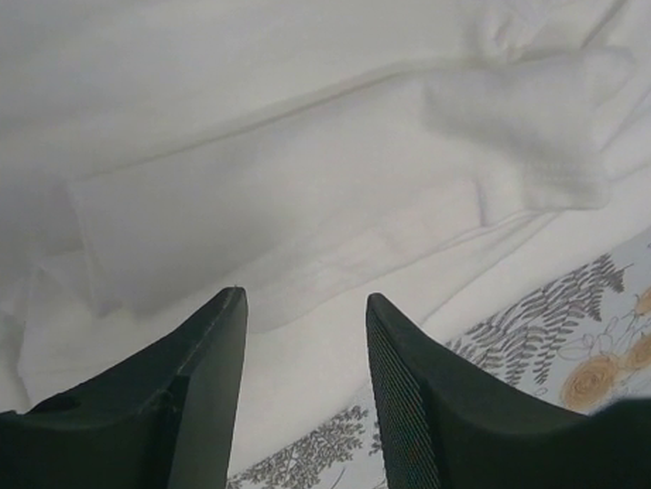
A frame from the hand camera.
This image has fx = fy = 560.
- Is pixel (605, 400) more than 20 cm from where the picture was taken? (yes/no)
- yes
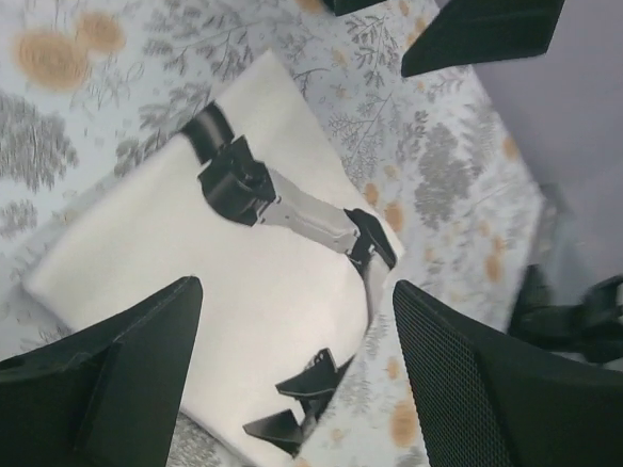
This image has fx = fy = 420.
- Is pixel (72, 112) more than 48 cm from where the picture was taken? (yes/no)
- no
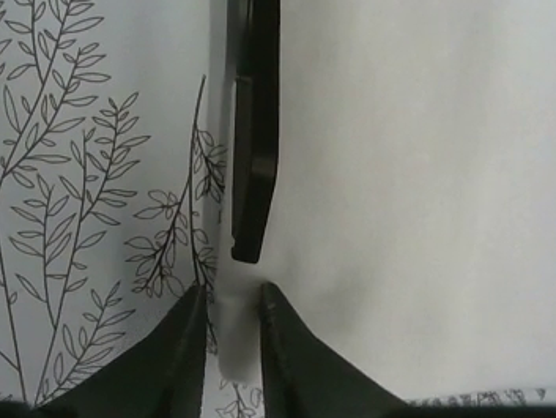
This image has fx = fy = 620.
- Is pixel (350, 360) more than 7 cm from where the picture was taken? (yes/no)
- yes
